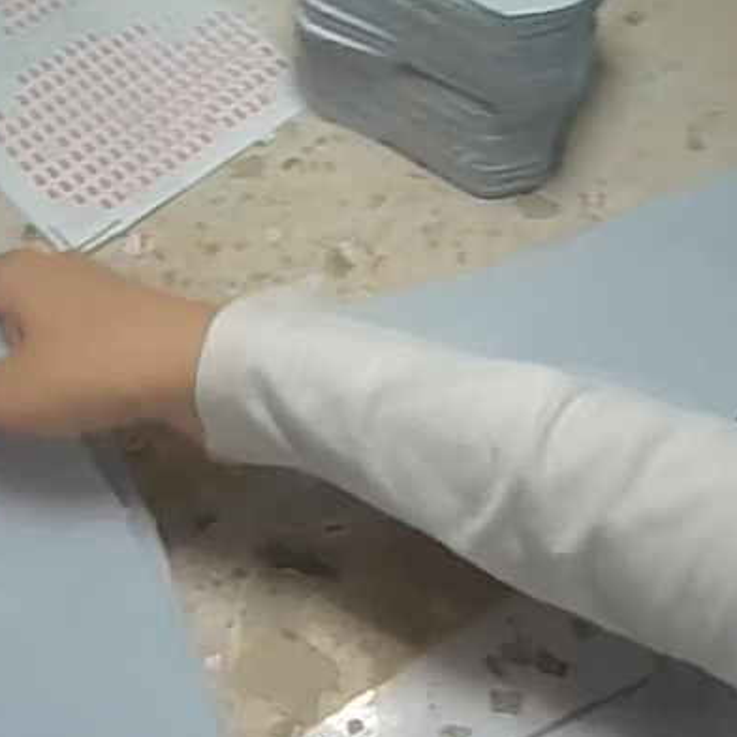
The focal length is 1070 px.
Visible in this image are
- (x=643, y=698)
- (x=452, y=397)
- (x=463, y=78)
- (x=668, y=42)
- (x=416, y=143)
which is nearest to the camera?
(x=452, y=397)

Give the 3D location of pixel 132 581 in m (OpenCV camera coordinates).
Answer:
(-0.078, 0.070, 0.346)

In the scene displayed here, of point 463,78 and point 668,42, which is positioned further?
point 668,42

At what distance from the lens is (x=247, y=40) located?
0.508 meters

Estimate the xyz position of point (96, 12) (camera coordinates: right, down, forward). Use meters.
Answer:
(-0.136, -0.179, 0.515)

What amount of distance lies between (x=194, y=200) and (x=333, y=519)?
0.526 feet

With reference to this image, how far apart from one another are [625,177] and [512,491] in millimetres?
224

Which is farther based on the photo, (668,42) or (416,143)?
(668,42)

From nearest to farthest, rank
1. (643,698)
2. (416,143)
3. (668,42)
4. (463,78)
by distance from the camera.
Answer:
(643,698) < (463,78) < (416,143) < (668,42)

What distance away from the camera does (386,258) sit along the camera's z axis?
451mm

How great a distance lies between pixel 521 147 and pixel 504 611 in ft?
0.604

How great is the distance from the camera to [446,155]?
456 mm

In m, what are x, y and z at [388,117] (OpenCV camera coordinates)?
(0.008, -0.110, 0.467)

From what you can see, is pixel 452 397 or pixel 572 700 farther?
pixel 572 700

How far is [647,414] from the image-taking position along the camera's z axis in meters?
0.297

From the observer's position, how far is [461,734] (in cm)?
36.2

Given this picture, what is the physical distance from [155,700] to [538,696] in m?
0.128

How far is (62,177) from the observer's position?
0.465 m

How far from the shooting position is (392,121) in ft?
1.529

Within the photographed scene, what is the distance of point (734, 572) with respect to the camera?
28.3 centimetres

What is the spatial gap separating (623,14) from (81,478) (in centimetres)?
34.8

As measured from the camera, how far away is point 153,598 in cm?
34.6

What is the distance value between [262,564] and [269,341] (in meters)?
0.113
